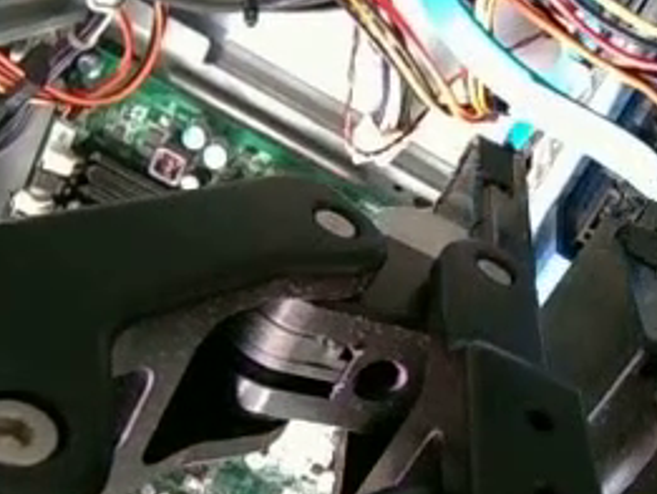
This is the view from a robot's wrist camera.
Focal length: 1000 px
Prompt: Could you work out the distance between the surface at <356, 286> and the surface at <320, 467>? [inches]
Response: 13 inches.

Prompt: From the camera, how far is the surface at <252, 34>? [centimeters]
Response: 37 centimeters.

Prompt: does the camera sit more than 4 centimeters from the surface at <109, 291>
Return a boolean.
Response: True

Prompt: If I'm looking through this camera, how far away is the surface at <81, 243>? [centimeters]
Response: 9 centimeters.

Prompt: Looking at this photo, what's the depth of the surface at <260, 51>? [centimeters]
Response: 37 centimeters.

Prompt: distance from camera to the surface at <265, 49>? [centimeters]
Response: 37 centimeters.

